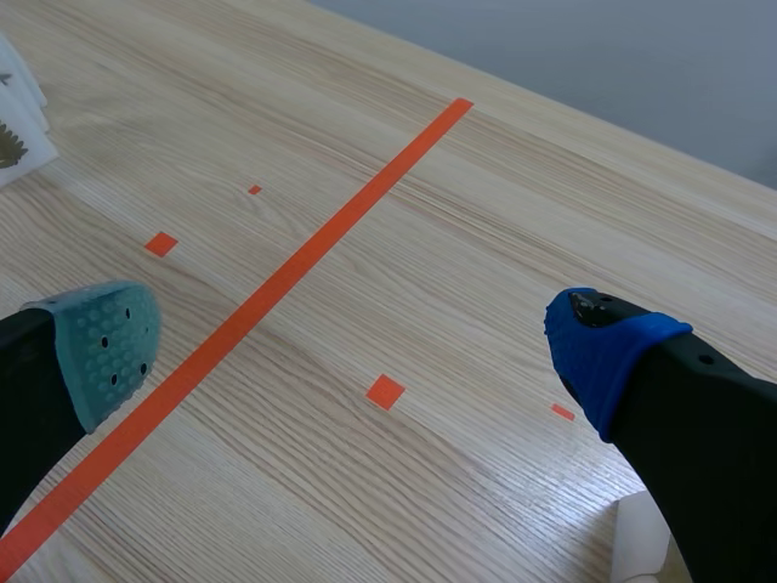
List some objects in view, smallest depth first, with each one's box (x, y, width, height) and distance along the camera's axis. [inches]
white plastic object: [611, 492, 60, 91], 10.9 in
white plastic object: [0, 84, 57, 104], 15.8 in

